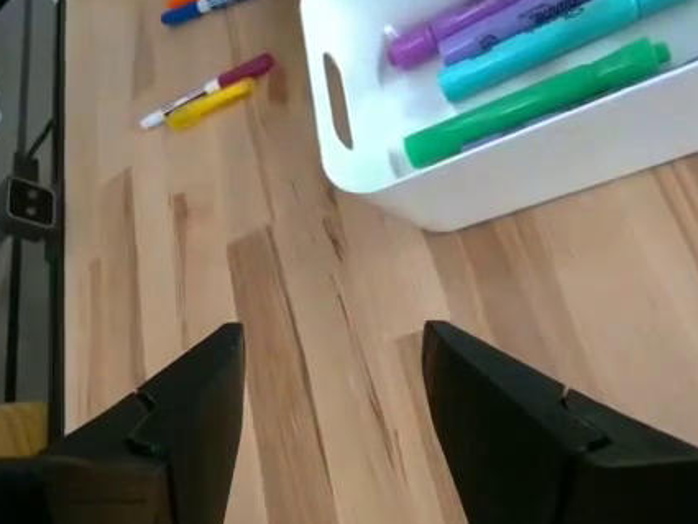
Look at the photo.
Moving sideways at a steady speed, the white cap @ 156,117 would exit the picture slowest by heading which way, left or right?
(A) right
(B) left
A
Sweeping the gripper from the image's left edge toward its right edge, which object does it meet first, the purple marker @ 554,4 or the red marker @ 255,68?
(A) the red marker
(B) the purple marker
A
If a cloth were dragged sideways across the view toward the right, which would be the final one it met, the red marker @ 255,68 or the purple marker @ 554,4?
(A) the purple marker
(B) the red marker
A
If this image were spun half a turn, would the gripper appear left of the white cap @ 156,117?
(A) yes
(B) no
A
